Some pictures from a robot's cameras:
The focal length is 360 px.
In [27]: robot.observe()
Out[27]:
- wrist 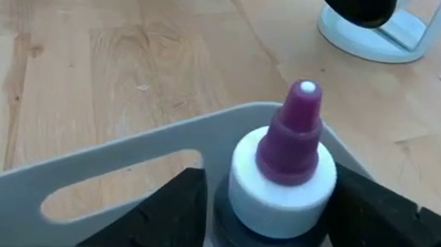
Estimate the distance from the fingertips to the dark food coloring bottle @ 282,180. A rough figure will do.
It's 3 centimetres.
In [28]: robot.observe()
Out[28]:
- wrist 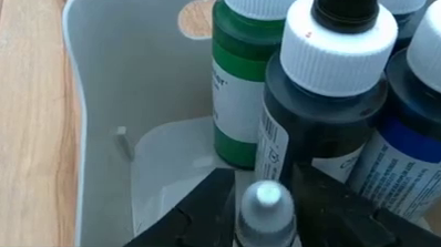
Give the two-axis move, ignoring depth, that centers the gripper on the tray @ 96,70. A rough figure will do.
Approximately 6 centimetres left and 2 centimetres up.
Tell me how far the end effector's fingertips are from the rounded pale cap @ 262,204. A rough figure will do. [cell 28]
About 2 centimetres straight-line.
